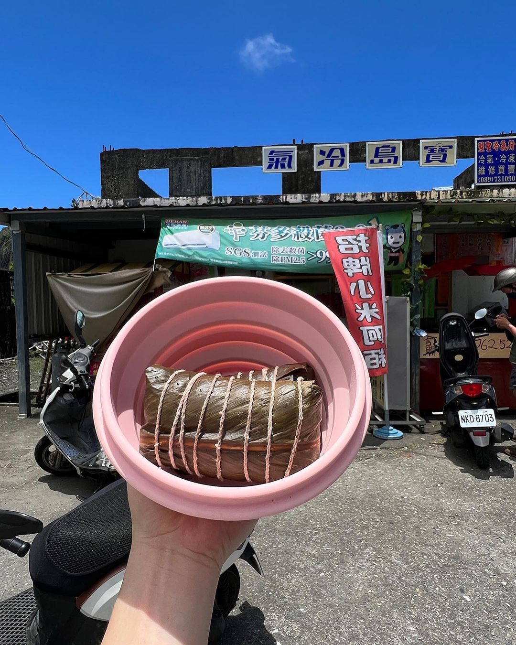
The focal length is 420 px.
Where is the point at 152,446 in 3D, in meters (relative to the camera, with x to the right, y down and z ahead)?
(-0.22, 0.26, 0.88)

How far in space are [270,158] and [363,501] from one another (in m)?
9.31

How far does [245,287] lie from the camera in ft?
3.75

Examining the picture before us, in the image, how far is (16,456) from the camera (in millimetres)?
4656

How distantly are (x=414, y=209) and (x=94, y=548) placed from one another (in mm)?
5388

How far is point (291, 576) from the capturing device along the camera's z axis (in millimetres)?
2531

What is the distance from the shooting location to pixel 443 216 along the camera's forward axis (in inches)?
258

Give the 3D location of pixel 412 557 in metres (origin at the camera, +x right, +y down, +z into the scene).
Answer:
(0.99, 1.51, 2.72)

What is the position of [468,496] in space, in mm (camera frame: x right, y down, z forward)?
(1785, 1473, 3594)

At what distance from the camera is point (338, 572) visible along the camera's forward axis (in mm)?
2568

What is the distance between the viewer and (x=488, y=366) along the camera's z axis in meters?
5.84

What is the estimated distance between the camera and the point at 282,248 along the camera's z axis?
5633 mm

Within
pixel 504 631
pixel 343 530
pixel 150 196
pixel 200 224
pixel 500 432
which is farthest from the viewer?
pixel 150 196

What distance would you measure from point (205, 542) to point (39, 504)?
343 centimetres

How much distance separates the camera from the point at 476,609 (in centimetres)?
225

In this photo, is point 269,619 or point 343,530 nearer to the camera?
point 269,619

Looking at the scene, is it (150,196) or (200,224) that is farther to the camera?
(150,196)

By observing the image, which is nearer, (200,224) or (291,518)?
(291,518)

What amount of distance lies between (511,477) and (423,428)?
1.38 meters

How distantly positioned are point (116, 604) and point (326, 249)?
5068 millimetres

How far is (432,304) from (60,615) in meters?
7.94

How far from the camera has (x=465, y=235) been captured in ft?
25.8

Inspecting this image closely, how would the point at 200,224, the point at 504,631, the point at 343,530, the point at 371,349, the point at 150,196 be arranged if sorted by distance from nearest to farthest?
1. the point at 504,631
2. the point at 343,530
3. the point at 371,349
4. the point at 200,224
5. the point at 150,196
